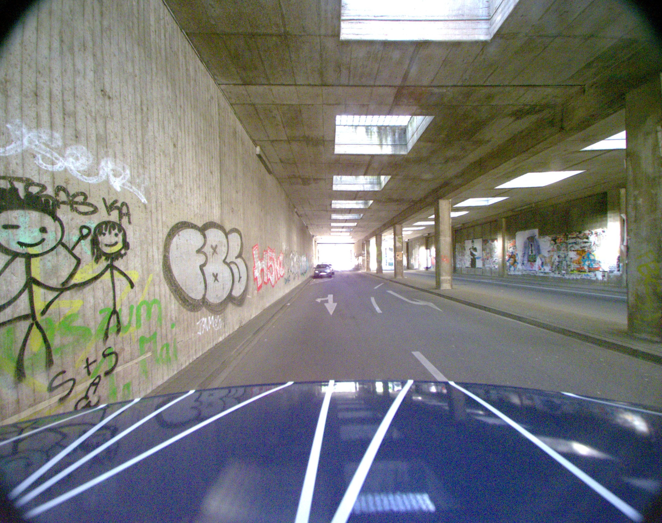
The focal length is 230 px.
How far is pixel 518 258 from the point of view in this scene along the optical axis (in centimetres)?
1646

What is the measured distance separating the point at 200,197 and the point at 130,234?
1560 mm

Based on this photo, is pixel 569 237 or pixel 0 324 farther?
pixel 569 237

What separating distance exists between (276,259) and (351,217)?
10528 mm

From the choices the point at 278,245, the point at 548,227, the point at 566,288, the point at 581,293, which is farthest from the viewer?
the point at 548,227

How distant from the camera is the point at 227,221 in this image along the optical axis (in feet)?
16.1

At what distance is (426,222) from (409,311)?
17.2m

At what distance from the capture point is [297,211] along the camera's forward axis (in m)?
14.9

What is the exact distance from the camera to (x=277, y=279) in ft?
30.9

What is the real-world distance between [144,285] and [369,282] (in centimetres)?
1540

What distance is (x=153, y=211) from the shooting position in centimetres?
284

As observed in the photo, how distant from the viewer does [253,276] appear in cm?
645

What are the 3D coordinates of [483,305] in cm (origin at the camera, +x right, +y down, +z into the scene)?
(485, 131, 744)

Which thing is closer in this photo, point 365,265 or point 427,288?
point 427,288

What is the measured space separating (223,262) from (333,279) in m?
16.8

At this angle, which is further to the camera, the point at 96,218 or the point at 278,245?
the point at 278,245

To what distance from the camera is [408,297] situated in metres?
10.1

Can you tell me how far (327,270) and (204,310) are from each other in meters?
18.7

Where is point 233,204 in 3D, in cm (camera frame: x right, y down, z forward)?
(-222, -134, 523)

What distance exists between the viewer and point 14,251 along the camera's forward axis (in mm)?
1572

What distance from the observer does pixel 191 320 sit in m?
3.51

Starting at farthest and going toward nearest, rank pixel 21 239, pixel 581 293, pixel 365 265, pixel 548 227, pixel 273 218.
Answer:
pixel 365 265
pixel 548 227
pixel 581 293
pixel 273 218
pixel 21 239

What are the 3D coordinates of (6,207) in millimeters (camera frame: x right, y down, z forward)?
(-2156, -370, 1538)
